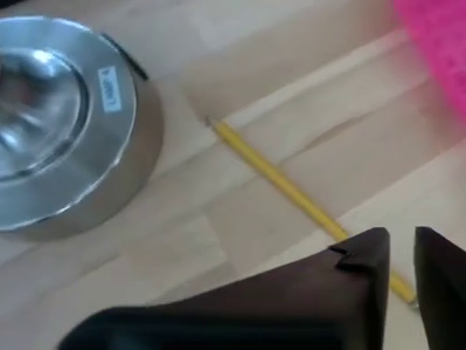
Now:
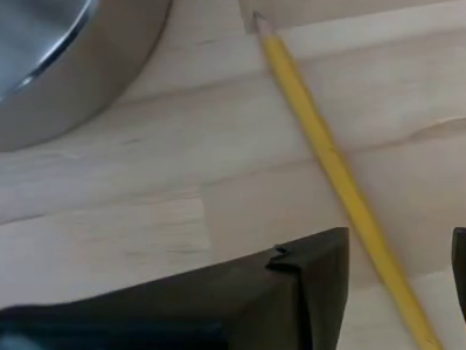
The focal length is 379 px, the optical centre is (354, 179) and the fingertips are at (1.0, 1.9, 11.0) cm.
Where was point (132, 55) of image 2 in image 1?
[147, 162]
